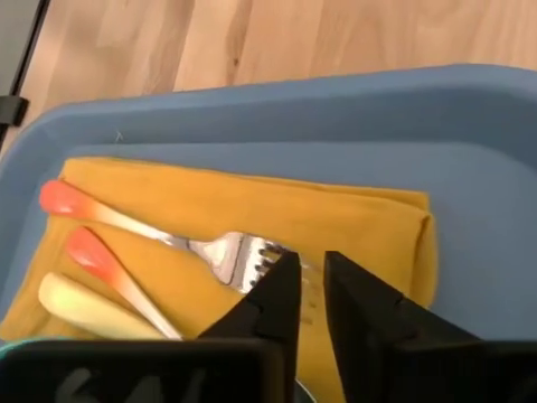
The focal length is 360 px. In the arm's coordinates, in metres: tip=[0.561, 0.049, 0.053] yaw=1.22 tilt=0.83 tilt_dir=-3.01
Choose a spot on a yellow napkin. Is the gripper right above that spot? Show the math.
Yellow napkin: pixel (370, 223)
Where the gripper would land: (346, 280)
Error right in the picture ≈ 0.015 m
Error up in the picture ≈ 0.017 m
Picture right, in the arm's axes = (cos(yaw), sin(yaw)) = (cos(1.22), sin(1.22)) = (0.344, 0.939)
Picture up, in the arm's axes = (-sin(yaw), cos(yaw)) = (-0.939, 0.344)
Move = error right · picture right + error up · picture up = 0.015 · (0.344, 0.939) + 0.017 · (-0.939, 0.344) = (-0.011, 0.020) m
Target = tip + move = (0.561, 0.049) + (-0.011, 0.020) = (0.550, 0.069) m
Distance to move = √((-0.011)² + 0.020²) = 0.023 m
Lined up (within 0.02 m)? 0.023 ≥ 0.02, so no
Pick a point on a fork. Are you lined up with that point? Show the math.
Fork: pixel (239, 255)
Where the gripper would land: (346, 280)
Error right in the picture ≈ -0.044 m
Error up in the picture ≈ 0.013 m
Picture right, in the arm's axes = (cos(yaw), sin(yaw)) = (cos(1.22), sin(1.22)) = (0.344, 0.939)
Picture up, in the arm's axes = (-sin(yaw), cos(yaw)) = (-0.939, 0.344)
Move = error right · picture right + error up · picture up = -0.044 · (0.344, 0.939) + 0.013 · (-0.939, 0.344) = (-0.027, -0.037) m
Target = tip + move = (0.561, 0.049) + (-0.027, -0.037) = (0.534, 0.012) m
Distance to move = √((-0.027)² + (-0.037)²) = 0.046 m
Lined up (within 0.02 m)? 0.046 ≥ 0.02, so no
